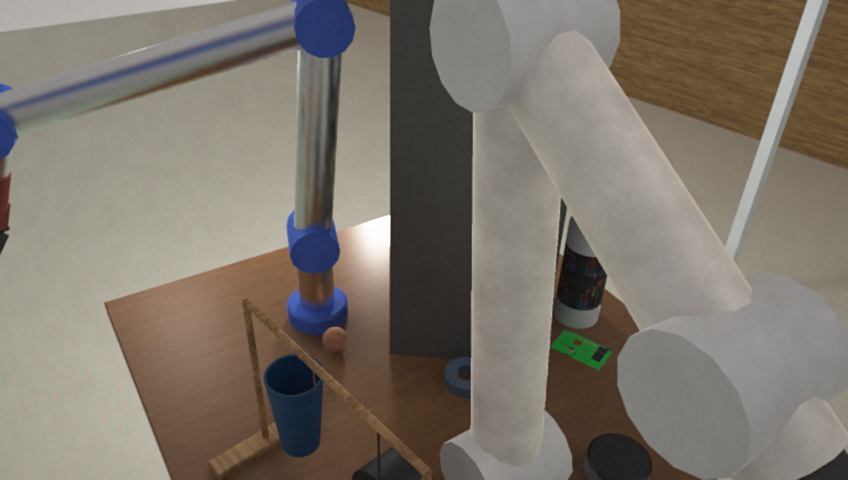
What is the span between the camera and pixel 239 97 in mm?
3907

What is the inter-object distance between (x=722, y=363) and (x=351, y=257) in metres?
0.96

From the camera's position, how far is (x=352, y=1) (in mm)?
5321

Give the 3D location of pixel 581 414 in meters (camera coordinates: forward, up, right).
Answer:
(1.044, -0.256, 0.231)

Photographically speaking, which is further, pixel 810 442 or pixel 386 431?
pixel 386 431

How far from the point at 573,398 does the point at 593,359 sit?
3.74 inches

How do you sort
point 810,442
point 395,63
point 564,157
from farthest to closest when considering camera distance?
1. point 395,63
2. point 564,157
3. point 810,442

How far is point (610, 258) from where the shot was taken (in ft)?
1.69

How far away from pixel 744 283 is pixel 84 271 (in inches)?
101.53

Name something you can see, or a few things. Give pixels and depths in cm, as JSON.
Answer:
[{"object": "can", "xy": [617, 459], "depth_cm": 93.7}, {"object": "cup", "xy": [295, 409], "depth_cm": 78.3}]

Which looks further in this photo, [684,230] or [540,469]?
[540,469]

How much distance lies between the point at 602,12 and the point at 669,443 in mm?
331

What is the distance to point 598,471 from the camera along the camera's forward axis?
92.2cm

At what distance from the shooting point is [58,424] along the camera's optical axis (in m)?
2.03

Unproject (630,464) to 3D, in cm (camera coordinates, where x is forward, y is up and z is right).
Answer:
(93.1, -29.4, 27.0)

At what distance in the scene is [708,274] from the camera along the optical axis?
482 mm

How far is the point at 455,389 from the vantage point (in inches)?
41.68

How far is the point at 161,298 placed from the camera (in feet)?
4.04
